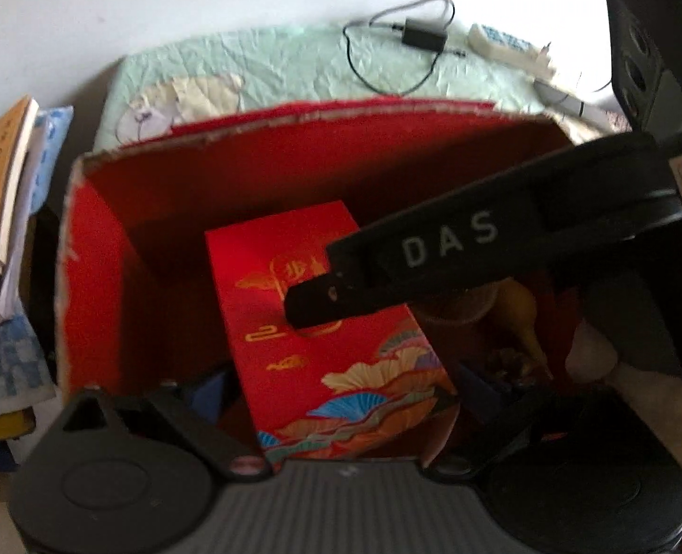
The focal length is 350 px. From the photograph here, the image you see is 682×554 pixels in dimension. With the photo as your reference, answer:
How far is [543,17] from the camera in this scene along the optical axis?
484 mm

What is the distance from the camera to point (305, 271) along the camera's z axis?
6.27 inches

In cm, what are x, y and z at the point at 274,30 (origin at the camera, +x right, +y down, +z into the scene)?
(-10.0, -35.8, 41.3)

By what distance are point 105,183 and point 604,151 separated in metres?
0.190

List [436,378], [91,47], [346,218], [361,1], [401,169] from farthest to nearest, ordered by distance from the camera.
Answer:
[361,1]
[91,47]
[401,169]
[346,218]
[436,378]

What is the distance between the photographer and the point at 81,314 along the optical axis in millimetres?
111

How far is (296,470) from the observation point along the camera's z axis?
0.059m

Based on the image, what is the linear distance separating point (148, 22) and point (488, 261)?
53.7cm

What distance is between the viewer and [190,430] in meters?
0.071

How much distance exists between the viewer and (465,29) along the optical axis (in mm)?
501

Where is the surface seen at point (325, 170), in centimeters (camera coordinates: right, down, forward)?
(-0.9, -5.9, 19.0)

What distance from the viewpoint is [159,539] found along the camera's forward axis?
1.42 inches

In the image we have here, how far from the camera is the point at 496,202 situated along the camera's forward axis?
60mm

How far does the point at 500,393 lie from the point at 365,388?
0.160 feet

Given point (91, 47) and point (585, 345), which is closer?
point (585, 345)

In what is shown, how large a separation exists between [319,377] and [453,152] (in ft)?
0.526

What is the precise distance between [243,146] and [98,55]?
44.2 cm

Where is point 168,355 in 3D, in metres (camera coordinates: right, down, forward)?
(-0.115, 0.052, 0.210)

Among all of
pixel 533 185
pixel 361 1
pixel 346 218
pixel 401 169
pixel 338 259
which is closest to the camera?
pixel 533 185

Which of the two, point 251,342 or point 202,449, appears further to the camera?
point 251,342

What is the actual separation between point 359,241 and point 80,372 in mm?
111

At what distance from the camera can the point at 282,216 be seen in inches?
7.19

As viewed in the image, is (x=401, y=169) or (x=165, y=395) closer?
(x=165, y=395)
